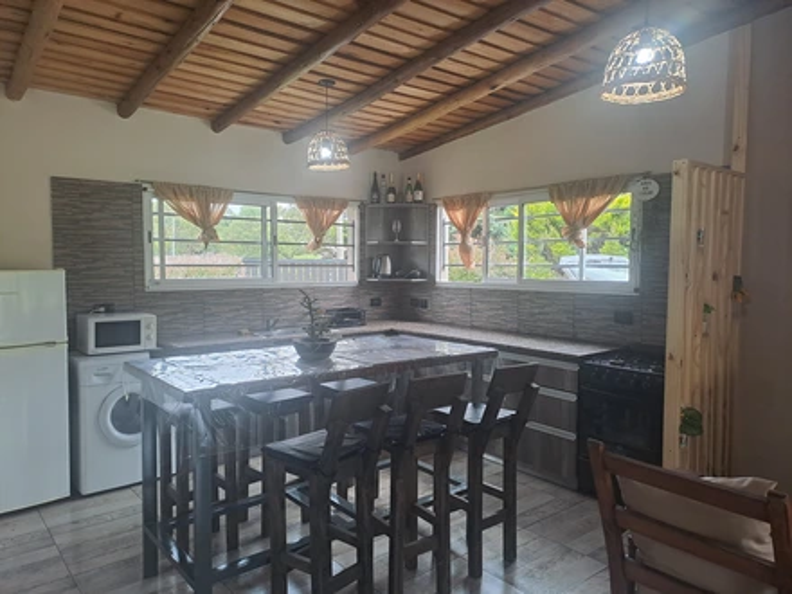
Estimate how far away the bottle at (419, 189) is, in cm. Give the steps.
Endpoints: (417, 174), (418, 202)
Actual size ≈ 27.5 cm
Size in the image = √((418 − 417)² + (202 − 174)²) = 28 px
Focal length ≈ 570 px
Depth = focal length × actual size / size in the image = 570 × 27.5 / 28 = 559.8 cm
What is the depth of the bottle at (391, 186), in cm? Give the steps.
Endpoints: (390, 173), (390, 203)
Actual size ≈ 29.9 cm
Size in the image = 203 − 173 = 30 px
Depth = focal length × actual size / size in the image = 570 × 29.9 / 30 = 568.1 cm
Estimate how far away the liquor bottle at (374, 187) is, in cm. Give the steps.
Endpoints: (375, 171), (375, 203)
Actual size ≈ 31.0 cm
Size in the image = 203 − 171 = 32 px
Depth = focal length × actual size / size in the image = 570 × 31.0 / 32 = 552.2 cm
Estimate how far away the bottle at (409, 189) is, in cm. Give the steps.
Endpoints: (408, 176), (409, 202)
Actual size ≈ 25.8 cm
Size in the image = √((409 − 408)² + (202 − 176)²) = 26 px
Depth = focal length × actual size / size in the image = 570 × 25.8 / 26 = 565.6 cm
